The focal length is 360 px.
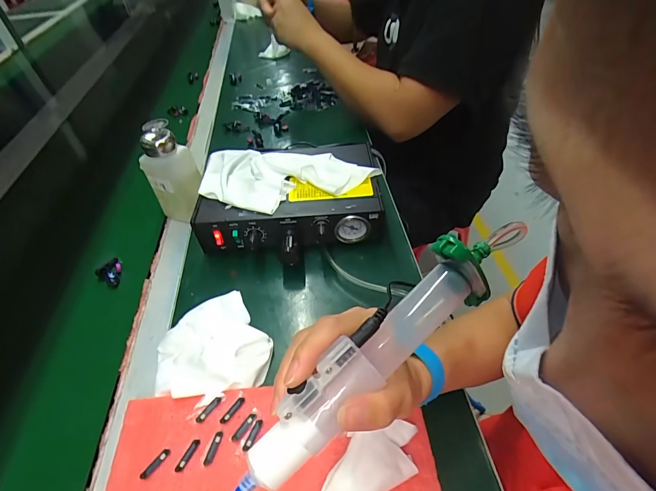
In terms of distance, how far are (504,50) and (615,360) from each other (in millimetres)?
655

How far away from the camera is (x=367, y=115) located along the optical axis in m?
0.649

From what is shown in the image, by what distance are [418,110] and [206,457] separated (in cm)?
54.9

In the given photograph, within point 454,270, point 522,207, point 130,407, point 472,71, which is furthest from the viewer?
point 522,207

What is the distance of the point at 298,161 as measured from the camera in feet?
1.567

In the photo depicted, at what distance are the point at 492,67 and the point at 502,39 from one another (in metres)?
0.046

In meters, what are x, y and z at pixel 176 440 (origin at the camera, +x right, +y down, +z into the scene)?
(-0.132, 0.170, 0.313)

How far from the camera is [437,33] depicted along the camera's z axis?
512mm

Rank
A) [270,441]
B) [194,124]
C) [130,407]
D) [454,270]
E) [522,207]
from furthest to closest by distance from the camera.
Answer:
[522,207] > [194,124] > [130,407] > [454,270] > [270,441]

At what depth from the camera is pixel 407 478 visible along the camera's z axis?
28.1 centimetres

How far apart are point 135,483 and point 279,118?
23.65 inches

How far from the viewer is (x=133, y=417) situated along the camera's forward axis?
0.328m

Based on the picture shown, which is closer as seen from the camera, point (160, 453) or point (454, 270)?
point (454, 270)

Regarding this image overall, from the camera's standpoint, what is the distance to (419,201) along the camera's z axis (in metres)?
0.841

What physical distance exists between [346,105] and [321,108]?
0.073 m

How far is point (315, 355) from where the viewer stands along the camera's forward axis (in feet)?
0.630

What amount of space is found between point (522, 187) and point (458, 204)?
0.177m

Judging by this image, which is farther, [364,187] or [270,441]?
[364,187]

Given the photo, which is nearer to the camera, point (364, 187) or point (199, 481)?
point (199, 481)

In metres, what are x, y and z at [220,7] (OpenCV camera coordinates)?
(-0.337, -0.749, 1.131)

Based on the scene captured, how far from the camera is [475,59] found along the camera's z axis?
57.5 cm

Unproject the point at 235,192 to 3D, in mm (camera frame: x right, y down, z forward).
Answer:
(-117, -67, 454)

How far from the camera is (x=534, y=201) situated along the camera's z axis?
935 mm
